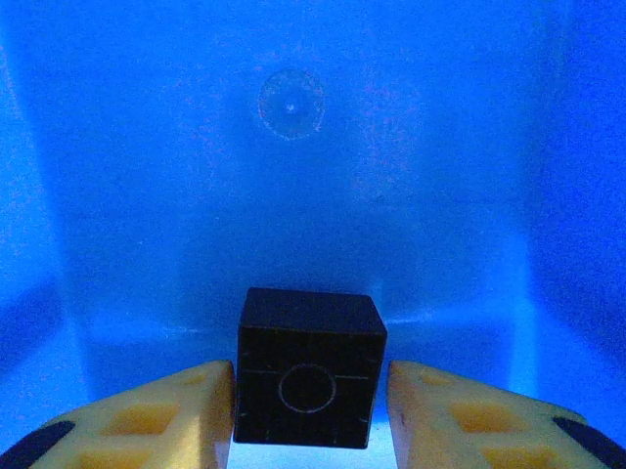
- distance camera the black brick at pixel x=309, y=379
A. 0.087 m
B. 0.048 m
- A
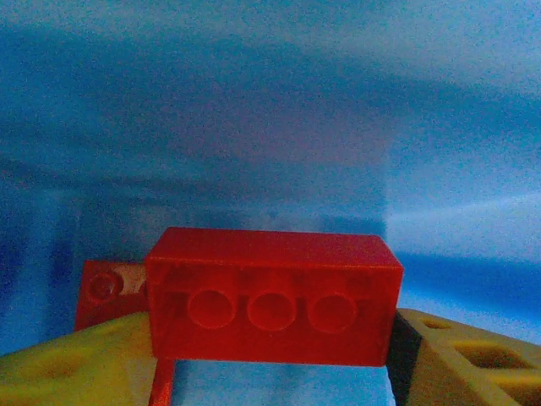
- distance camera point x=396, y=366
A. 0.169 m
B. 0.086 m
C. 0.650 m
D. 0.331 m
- B
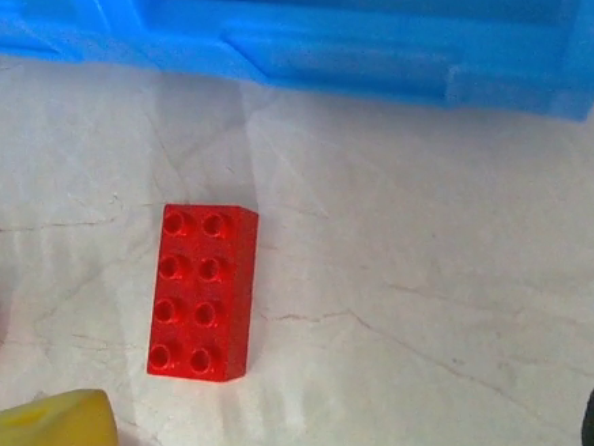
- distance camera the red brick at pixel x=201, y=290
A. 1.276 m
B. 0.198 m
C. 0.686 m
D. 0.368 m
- B
